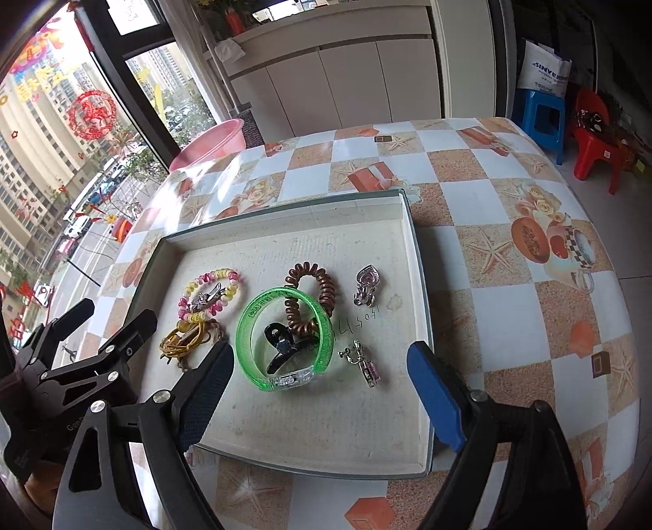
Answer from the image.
Prompt: What distance separates the shallow white tray located at (420, 285) from the camera (inches)?
Response: 6.1

Prompt: What distance separates the pink earring located at (367, 363) from the camera (inches)?
Response: 5.9

Prompt: How far away from the viewer does the spot at (474, 220) sit (inches)?
Response: 7.9

Prompt: Tell me whether the spot at (163, 106) is closer to the camera than the spot at (390, 486). True or false?
Response: false

Prompt: How far is the spot at (359, 116) from where the picture was taken (inches)?
Response: 46.5

Prompt: dist the spot at (474, 220) to the heart pendant located at (367, 285) (inches)?
Response: 5.0

Prompt: Okay, the heart pendant located at (367, 285) versus the spot at (367, 231): which one's closer to the camera?
Response: heart pendant located at (367, 285)

Prompt: Report the depth value at the spot at (182, 171). (in inches)
Response: 17.9

